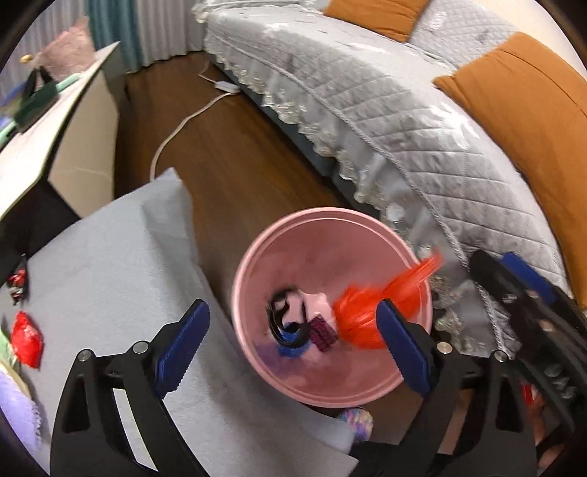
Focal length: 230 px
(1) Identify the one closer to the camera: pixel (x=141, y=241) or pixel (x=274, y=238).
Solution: pixel (x=141, y=241)
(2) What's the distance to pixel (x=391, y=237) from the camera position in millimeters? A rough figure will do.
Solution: roughly 296 millimeters
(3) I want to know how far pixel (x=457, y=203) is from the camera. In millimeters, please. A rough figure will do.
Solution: roughly 283 millimeters
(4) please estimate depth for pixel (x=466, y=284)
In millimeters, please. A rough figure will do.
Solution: roughly 313 millimeters
